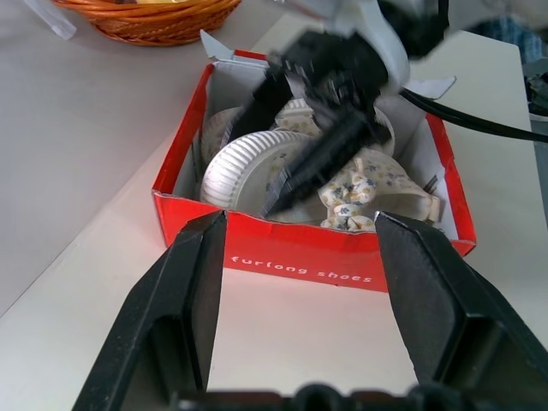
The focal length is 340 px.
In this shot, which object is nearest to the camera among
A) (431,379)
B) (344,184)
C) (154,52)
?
(431,379)

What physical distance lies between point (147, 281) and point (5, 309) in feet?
0.680

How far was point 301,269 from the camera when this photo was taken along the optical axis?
232mm

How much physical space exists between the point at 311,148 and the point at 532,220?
25.4cm

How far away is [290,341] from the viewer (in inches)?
8.45

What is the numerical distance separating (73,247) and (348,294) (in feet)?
0.654

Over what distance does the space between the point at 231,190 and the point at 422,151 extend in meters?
0.160

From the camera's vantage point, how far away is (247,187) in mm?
217

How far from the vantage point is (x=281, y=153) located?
0.225 meters

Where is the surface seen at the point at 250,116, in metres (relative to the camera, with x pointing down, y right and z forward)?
(-0.065, -0.017, 0.242)

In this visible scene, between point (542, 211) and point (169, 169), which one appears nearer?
point (169, 169)

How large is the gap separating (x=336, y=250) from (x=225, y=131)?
0.393 feet

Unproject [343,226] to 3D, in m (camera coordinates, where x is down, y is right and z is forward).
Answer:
(0.012, 0.043, 0.209)

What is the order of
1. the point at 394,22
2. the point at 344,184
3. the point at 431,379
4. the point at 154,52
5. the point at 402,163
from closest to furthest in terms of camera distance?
the point at 431,379 → the point at 394,22 → the point at 344,184 → the point at 402,163 → the point at 154,52

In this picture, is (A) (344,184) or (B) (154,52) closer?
(A) (344,184)

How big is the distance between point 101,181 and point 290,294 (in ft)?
0.598

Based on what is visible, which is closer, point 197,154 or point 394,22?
point 394,22

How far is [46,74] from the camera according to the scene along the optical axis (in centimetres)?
35.9

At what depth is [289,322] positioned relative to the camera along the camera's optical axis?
0.222 metres

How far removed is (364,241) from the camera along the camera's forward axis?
20.0 centimetres

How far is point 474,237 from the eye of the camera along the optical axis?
0.193 metres

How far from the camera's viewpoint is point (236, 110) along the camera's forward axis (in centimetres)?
27.2

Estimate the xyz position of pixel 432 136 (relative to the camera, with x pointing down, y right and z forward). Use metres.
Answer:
(-0.054, 0.123, 0.259)
